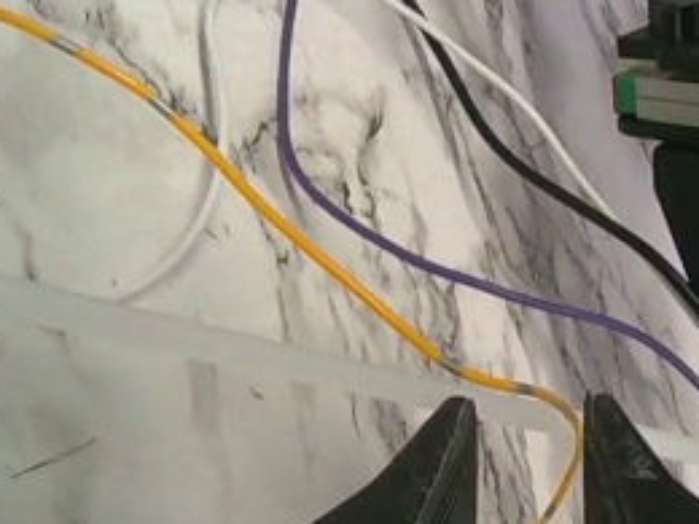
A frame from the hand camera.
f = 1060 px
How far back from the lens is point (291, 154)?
206 mm
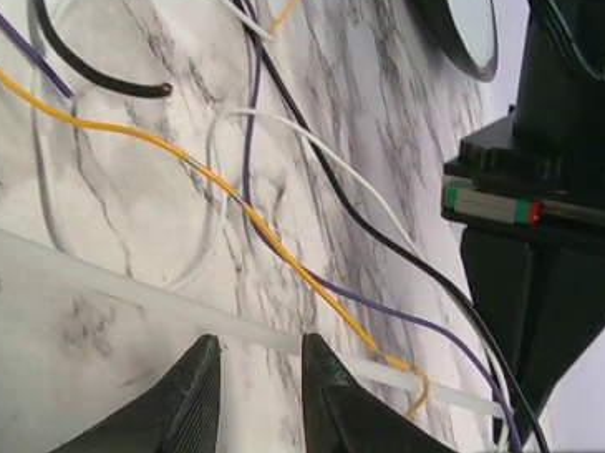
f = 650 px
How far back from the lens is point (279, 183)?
240 mm
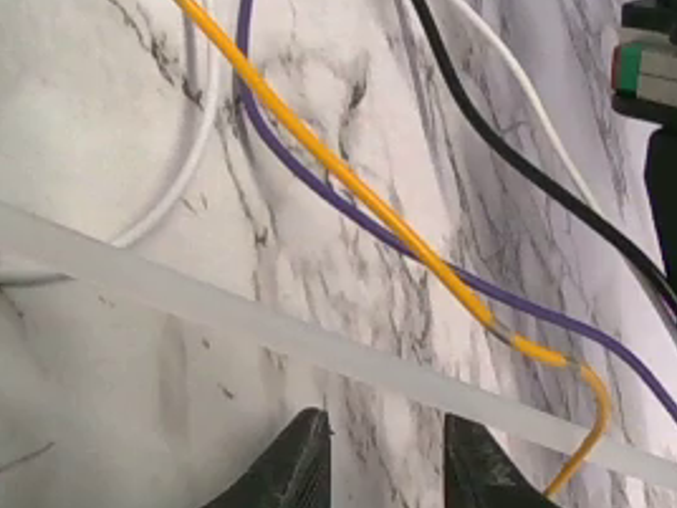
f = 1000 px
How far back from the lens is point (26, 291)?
123 mm
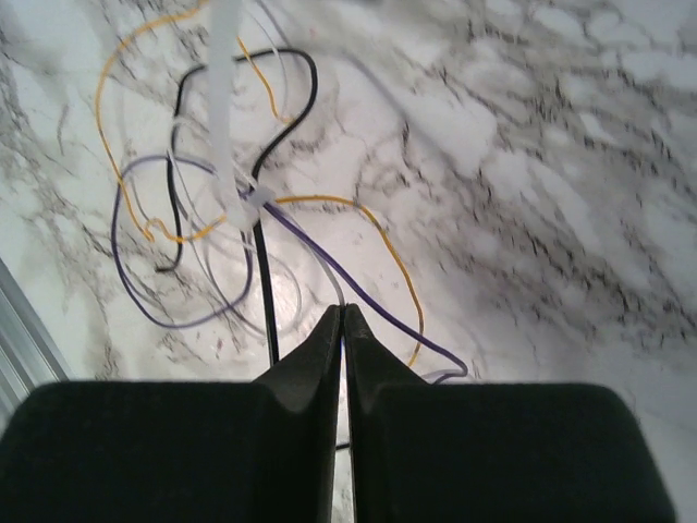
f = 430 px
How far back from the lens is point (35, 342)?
284 mm
